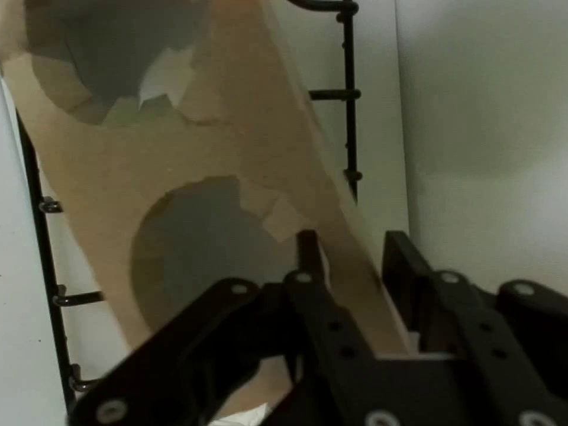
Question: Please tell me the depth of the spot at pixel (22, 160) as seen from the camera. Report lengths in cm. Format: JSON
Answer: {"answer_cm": 27.2}

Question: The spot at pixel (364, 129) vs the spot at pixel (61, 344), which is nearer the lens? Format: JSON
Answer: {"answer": "spot at pixel (61, 344)"}

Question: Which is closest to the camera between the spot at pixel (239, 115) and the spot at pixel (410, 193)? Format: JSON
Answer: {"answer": "spot at pixel (239, 115)"}

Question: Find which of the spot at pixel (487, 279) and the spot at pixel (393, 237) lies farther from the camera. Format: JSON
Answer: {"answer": "spot at pixel (487, 279)"}

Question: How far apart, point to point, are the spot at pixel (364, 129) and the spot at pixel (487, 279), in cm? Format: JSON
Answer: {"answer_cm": 15.0}

